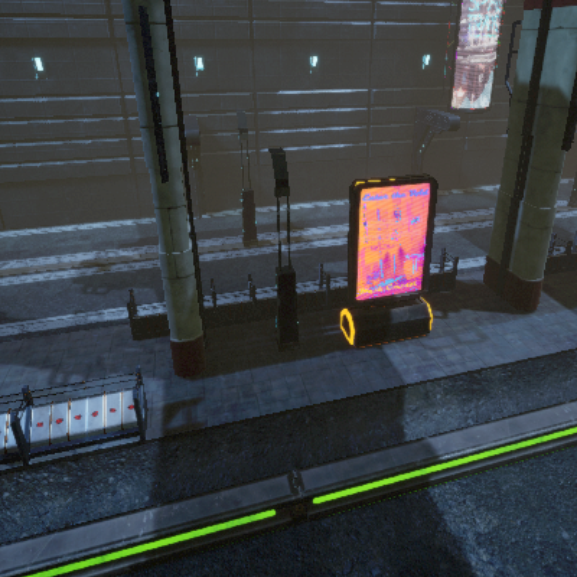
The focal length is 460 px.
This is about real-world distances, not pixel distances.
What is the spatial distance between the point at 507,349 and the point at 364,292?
15.4 ft

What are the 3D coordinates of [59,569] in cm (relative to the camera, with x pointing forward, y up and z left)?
(978, -510, 418)

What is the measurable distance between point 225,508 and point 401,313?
6.80 m

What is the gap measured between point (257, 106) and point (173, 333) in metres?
14.0

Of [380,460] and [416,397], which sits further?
[416,397]

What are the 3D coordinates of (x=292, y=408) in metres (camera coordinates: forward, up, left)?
(11.75, -2.82, -0.15)

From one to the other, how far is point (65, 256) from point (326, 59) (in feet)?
49.0

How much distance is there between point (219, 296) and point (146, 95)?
8404 millimetres

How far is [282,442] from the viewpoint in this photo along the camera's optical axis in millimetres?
11662

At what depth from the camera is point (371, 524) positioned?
10.3 m

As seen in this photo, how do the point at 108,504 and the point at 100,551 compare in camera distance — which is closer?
the point at 100,551

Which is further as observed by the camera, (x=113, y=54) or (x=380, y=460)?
(x=113, y=54)

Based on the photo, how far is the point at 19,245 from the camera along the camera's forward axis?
2091cm

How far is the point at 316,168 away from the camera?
2416 cm

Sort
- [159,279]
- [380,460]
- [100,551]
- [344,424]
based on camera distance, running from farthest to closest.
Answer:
[159,279]
[344,424]
[380,460]
[100,551]

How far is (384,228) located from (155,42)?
1465cm

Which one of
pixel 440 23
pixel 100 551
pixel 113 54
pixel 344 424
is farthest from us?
pixel 440 23

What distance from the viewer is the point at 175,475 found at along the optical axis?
11187mm

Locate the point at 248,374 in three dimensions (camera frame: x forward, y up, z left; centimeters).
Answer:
(1291, -219, 100)

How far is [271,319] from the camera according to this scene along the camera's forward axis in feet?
49.7

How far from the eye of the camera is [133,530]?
9782 millimetres

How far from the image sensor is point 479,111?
22.9 meters

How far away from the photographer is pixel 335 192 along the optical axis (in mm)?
25087
